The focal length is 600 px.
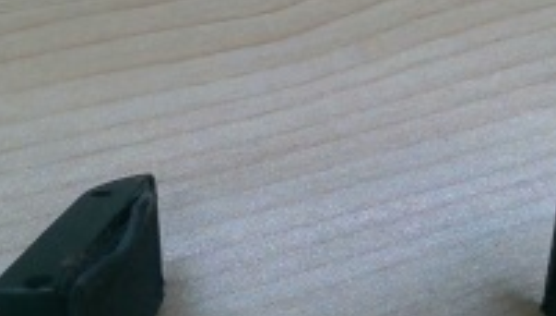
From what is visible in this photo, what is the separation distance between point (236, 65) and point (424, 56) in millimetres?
44

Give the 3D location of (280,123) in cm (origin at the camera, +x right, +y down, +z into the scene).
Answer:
(0.1, -0.7, 13.2)

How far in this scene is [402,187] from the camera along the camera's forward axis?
0.409 ft

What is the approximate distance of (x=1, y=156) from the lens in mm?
127

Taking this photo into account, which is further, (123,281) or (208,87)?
(208,87)

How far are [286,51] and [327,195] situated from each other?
0.124ft

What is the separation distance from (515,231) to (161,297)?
2.80 inches

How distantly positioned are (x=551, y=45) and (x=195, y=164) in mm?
90

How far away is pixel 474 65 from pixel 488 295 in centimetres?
5.5

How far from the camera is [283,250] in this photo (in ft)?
0.386

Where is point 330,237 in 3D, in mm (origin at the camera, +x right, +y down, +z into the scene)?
(11, 16, 119)

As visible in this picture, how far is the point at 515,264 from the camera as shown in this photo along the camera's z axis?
11.7cm

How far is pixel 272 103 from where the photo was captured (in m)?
0.134

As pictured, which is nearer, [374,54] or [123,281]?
[123,281]

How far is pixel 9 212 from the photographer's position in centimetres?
12.1

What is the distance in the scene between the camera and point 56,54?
14.0cm

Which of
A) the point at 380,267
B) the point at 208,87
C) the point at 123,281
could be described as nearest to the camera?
the point at 123,281

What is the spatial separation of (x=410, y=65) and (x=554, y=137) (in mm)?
36

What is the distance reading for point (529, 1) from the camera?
150 mm

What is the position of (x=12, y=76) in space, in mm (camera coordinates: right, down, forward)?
(-59, -18, 137)

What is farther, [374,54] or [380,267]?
[374,54]

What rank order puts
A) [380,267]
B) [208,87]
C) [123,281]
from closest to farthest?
[123,281]
[380,267]
[208,87]

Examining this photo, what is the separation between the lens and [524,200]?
0.123 m
